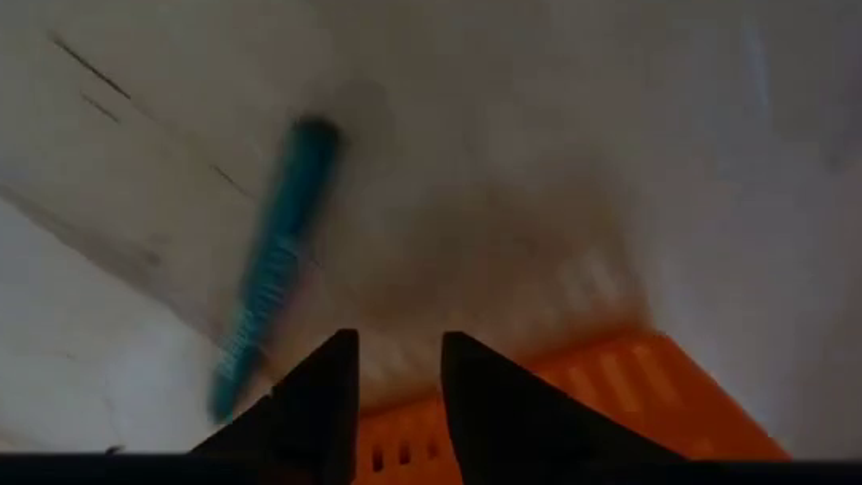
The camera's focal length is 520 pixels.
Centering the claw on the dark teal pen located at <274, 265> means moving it 2.7 cm left and 2.2 cm up.
